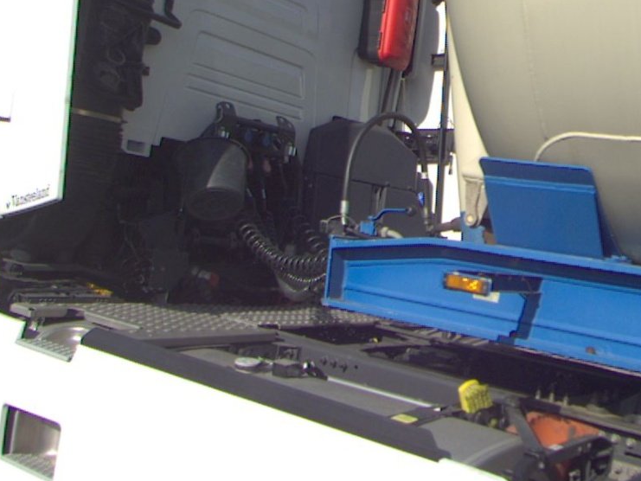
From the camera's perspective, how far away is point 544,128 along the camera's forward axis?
85.2 inches

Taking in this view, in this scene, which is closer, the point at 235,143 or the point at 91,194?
the point at 91,194

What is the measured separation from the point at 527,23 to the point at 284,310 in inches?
96.5

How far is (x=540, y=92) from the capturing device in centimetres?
212

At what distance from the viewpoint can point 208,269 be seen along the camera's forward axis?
4.12 meters

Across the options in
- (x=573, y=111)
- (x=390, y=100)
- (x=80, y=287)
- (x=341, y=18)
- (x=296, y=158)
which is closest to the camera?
(x=573, y=111)

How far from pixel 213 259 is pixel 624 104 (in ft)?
9.82

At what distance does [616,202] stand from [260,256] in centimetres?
283

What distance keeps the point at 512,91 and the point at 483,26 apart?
180mm

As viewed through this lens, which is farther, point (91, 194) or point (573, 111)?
point (91, 194)

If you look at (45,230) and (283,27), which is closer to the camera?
(45,230)

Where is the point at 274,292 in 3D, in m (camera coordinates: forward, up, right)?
(4.38, -0.25, -0.21)

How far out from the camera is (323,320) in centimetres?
382

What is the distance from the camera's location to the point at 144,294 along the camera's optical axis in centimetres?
386

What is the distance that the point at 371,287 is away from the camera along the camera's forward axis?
9.43 feet

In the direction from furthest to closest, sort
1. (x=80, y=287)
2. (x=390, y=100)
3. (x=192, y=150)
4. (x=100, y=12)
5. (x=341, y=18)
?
1. (x=390, y=100)
2. (x=341, y=18)
3. (x=192, y=150)
4. (x=80, y=287)
5. (x=100, y=12)

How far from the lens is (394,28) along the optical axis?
15.2ft

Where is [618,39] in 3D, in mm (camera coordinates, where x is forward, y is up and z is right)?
(1909, 455, 696)

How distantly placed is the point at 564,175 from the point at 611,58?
381 millimetres

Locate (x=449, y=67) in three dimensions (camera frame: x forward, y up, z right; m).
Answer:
(4.95, 0.98, 0.76)

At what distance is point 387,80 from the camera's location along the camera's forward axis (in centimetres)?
497

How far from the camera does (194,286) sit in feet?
12.8

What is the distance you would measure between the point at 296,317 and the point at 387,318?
4.10ft
